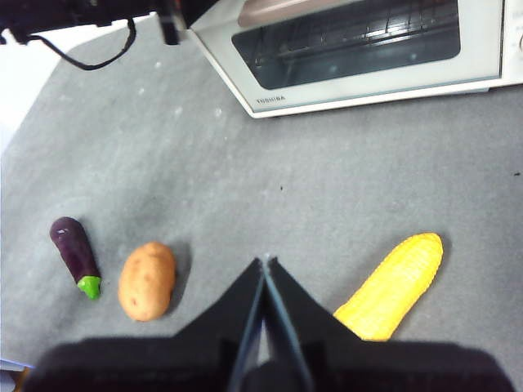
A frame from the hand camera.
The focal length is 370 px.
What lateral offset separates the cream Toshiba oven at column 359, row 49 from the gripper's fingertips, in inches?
right 3.7

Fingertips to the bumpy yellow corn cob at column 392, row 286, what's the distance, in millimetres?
207

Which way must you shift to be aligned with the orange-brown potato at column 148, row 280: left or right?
left

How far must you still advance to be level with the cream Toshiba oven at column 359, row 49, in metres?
0.290

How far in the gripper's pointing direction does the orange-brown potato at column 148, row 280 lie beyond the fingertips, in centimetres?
24.2

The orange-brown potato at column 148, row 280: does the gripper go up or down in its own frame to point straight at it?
down

